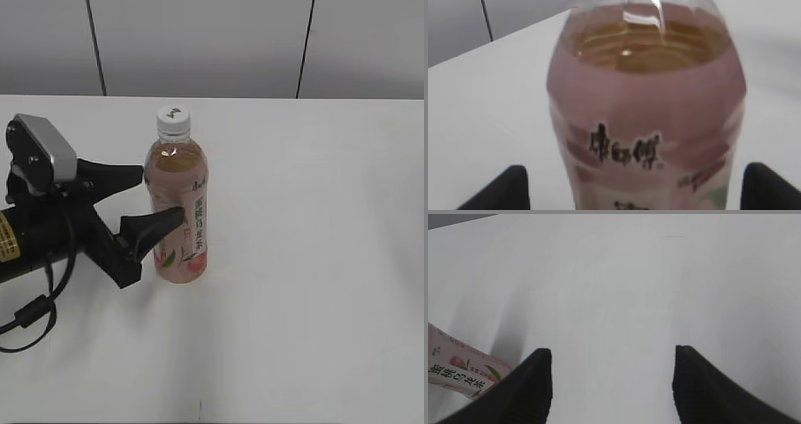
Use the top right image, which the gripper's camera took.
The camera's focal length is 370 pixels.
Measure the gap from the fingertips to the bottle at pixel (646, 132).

Around 33 mm

